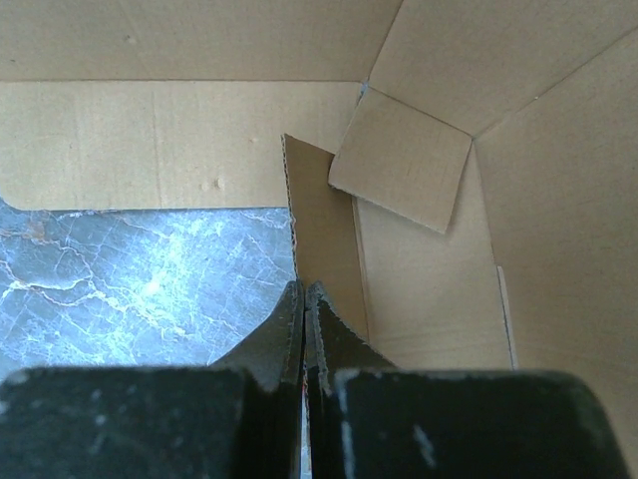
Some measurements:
The surface at 269,90 closer than the surface at 568,115?
A) Yes
B) No
Answer:
B
The surface at 36,140 closer than the surface at 637,348?
A) No
B) Yes
Answer:
A
The surface at 557,236 closer than the surface at 164,441?
A) No
B) Yes
Answer:
A
